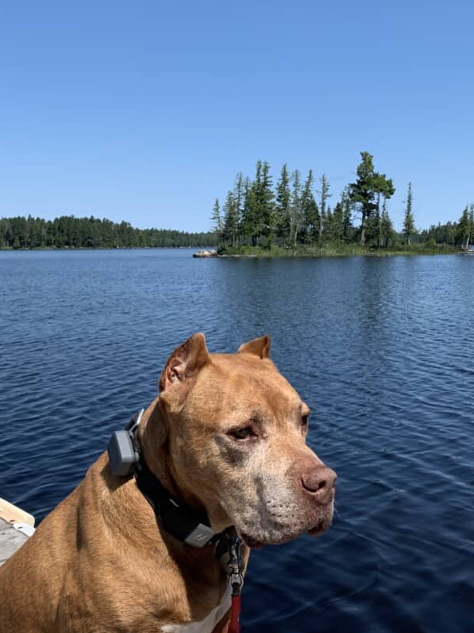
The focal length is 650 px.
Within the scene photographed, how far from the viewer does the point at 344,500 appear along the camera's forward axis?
1116cm

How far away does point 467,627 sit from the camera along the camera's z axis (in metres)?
7.55

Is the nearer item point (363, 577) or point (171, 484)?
point (171, 484)

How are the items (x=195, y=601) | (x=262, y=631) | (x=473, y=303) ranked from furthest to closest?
(x=473, y=303), (x=262, y=631), (x=195, y=601)

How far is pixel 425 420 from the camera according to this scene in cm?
1581

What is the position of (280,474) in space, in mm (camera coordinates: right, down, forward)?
(154, 564, 2314)

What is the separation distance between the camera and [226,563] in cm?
257

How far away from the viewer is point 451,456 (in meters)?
13.2

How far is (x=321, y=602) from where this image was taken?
8.19 meters

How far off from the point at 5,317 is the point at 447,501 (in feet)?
93.0

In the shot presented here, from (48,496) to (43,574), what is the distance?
363 inches

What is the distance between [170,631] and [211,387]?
0.95 metres

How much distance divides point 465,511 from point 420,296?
3790cm

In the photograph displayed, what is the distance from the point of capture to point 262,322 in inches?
1274

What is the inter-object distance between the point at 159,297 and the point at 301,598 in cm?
4018

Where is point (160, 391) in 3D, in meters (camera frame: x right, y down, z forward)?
(-0.29, 0.29, 2.48)

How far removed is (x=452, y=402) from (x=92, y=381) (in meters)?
10.4

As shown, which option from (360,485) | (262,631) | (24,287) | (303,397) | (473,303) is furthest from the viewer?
(24,287)

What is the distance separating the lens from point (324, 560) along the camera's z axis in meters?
9.25

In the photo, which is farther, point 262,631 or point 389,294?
point 389,294

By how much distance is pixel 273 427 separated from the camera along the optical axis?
2.42m

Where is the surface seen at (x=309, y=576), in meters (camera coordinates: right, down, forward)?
(1.00, 3.56, 8.88)

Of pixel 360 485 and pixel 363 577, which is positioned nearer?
pixel 363 577
